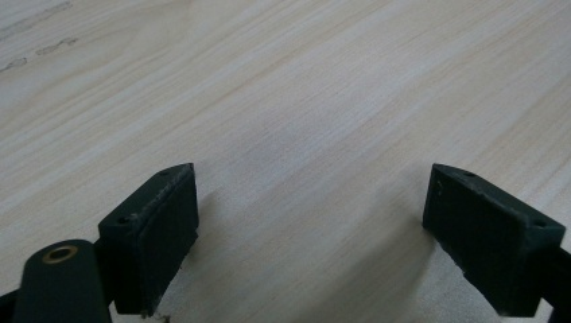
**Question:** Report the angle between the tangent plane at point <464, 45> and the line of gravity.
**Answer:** 90°

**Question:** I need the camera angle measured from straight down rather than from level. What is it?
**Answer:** 24°

